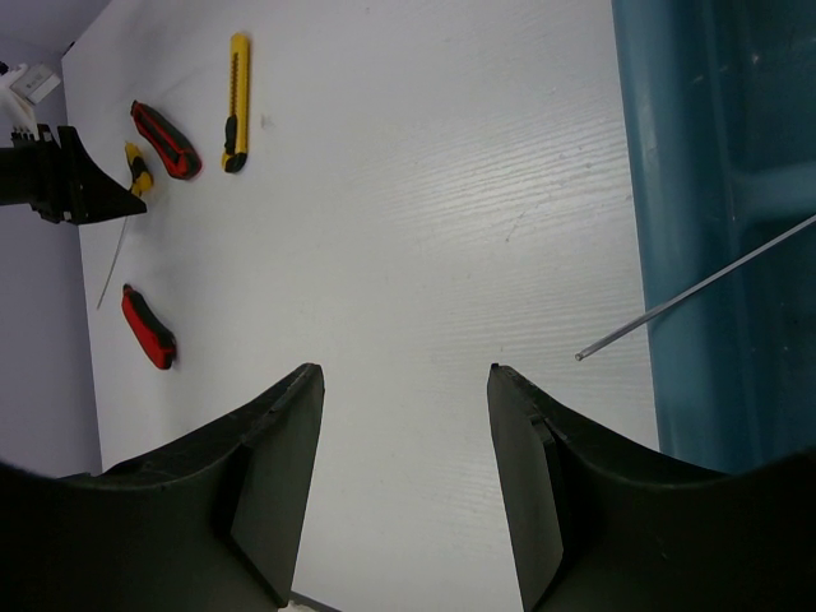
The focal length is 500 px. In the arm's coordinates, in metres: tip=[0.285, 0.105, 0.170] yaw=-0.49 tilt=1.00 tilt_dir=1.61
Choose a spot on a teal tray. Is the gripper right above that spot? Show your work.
Teal tray: at (640, 193)
Where the gripper would land: (596, 329)
Offset right in the image ~ 0.045 m
Offset up in the image ~ 0.059 m
Image right, in the arm's axes = (cos(yaw), sin(yaw)) = (cos(-0.49), sin(-0.49)) = (0.882, -0.471)
Image up, in the arm's axes = (-sin(yaw), cos(yaw)) = (0.471, 0.882)
Move = offset right * image right + offset up * image up = 0.045 * (0.882, -0.471) + 0.059 * (0.471, 0.882) = (0.067, 0.031) m
Goal = tip + move = (0.285, 0.105) + (0.067, 0.031) = (0.352, 0.136) m
Distance to move = sqrt(0.067**2 + 0.031**2) = 0.074 m
Lined up (within 0.02 m)? 0.074 >= 0.02, so no
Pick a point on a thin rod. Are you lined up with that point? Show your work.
Thin rod: at (694, 291)
Where the gripper would land: (596, 329)
Offset right in the image ~ 0.063 m
Offset up in the image ~ 0.024 m
Image right, in the arm's axes = (cos(yaw), sin(yaw)) = (cos(-0.49), sin(-0.49)) = (0.882, -0.471)
Image up, in the arm's axes = (-sin(yaw), cos(yaw)) = (0.471, 0.882)
Move = offset right * image right + offset up * image up = 0.063 * (0.882, -0.471) + 0.024 * (0.471, 0.882) = (0.067, -0.009) m
Goal = tip + move = (0.285, 0.105) + (0.067, -0.009) = (0.352, 0.096) m
Distance to move = sqrt(0.067**2 + (-0.009)**2) = 0.068 m
Lined up (within 0.02 m)? 0.068 >= 0.02, so no
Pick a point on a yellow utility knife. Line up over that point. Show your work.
Yellow utility knife: at (239, 100)
Where the gripper would land: (596, 329)
Offset right in the image ~ -0.326 m
Offset up in the image ~ 0.200 m
Image right, in the arm's axes = (cos(yaw), sin(yaw)) = (cos(-0.49), sin(-0.49)) = (0.882, -0.471)
Image up, in the arm's axes = (-sin(yaw), cos(yaw)) = (0.471, 0.882)
Move = offset right * image right + offset up * image up = -0.326 * (0.882, -0.471) + 0.200 * (0.471, 0.882) = (-0.193, 0.330) m
Goal = tip + move = (0.285, 0.105) + (-0.193, 0.330) = (0.092, 0.435) m
Distance to move = sqrt((-0.193)**2 + 0.330**2) = 0.382 m
Already lined up (within 0.02 m)? 0.382 >= 0.02, so no
